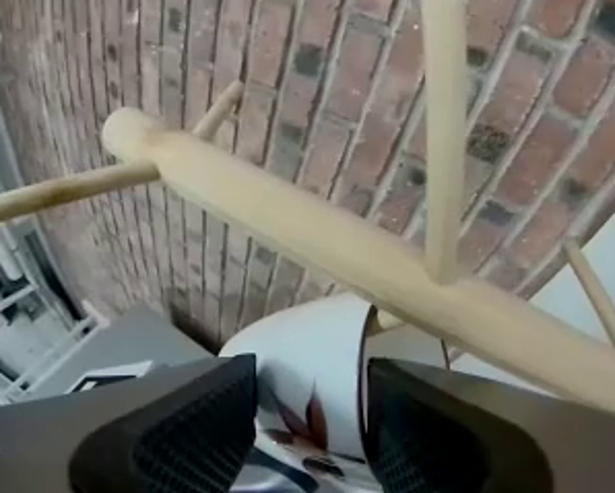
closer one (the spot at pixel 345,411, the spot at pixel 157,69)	the spot at pixel 345,411
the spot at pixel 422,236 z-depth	42 cm
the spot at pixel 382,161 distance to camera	38 cm
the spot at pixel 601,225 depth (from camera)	29 cm
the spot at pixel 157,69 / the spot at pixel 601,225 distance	69 cm
